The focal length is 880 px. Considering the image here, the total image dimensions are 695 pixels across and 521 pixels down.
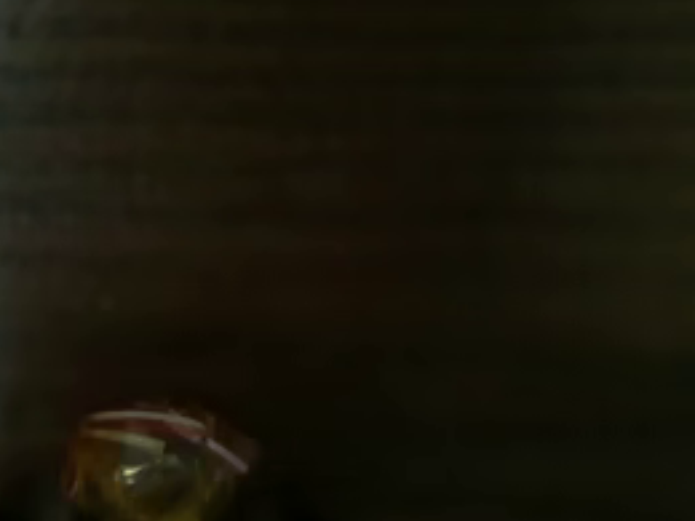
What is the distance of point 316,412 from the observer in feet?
0.284

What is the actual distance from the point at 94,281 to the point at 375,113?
2.9 cm

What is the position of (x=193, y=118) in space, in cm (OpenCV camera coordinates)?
(-1.3, -1.2, 7.4)

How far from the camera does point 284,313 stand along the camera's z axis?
0.082 m

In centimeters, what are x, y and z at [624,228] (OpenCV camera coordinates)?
(2.4, -0.3, 8.4)

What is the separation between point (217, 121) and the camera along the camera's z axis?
0.074m

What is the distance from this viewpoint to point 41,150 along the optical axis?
0.237 feet

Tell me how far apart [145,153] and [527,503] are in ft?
0.173

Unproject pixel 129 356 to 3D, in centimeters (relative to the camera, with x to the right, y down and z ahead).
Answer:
(-2.1, 0.9, 8.1)

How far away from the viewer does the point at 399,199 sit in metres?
0.080

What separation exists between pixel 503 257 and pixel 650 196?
1.3 cm

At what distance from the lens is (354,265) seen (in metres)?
0.081

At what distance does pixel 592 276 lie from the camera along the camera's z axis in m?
0.085

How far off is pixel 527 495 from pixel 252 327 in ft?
0.111

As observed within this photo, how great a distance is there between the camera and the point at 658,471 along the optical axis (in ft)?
0.312

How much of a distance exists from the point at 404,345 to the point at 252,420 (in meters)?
0.016

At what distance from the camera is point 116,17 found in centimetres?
6.9

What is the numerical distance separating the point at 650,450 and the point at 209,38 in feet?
0.194
